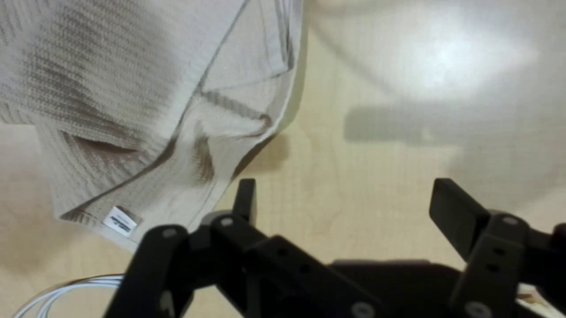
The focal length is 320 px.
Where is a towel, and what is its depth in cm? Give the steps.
Position in the image: (133, 66)
Edges: (13, 124), (284, 124)
Apparent size = 284 - 13 = 271 px
Physical size ≈ 21.0 cm
Depth = focal length * physical size / apparent size = 320 * 21.0 / 271 = 24.8 cm
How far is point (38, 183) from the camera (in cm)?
27.2
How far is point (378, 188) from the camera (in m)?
0.29
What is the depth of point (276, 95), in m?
0.26
